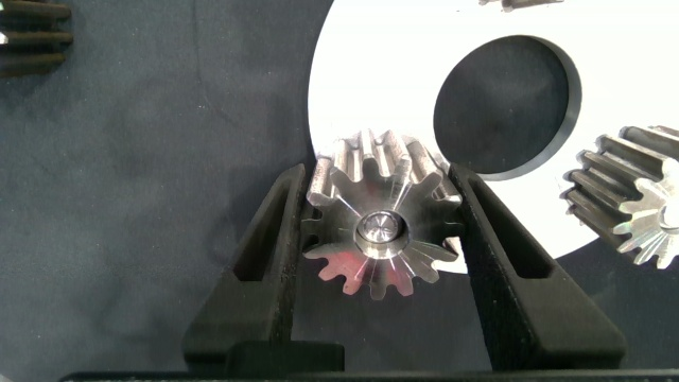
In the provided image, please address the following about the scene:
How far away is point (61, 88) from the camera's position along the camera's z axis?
126 mm

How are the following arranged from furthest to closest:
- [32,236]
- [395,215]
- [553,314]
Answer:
[32,236] > [395,215] > [553,314]

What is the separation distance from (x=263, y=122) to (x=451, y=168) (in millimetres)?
70

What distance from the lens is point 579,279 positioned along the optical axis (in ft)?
0.52

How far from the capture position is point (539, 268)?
81mm

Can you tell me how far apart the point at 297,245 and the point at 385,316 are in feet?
0.29

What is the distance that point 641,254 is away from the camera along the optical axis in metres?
0.11

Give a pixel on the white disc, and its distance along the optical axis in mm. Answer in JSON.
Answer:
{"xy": [398, 73], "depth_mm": 114}

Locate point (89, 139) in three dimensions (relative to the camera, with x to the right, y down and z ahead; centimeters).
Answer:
(-10.0, -2.0, 13.4)

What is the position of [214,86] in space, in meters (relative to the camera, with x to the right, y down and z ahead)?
(-0.047, -0.038, 0.124)

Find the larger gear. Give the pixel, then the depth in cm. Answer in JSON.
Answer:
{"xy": [379, 225], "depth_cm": 10.6}

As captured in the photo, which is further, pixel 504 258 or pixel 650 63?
pixel 650 63

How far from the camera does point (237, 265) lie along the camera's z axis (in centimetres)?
8.1

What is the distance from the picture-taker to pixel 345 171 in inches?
3.90

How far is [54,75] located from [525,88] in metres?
0.17

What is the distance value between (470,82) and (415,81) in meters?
0.02

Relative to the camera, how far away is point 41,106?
0.13 meters

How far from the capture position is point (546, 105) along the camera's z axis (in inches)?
4.83

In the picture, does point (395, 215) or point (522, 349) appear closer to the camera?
point (522, 349)
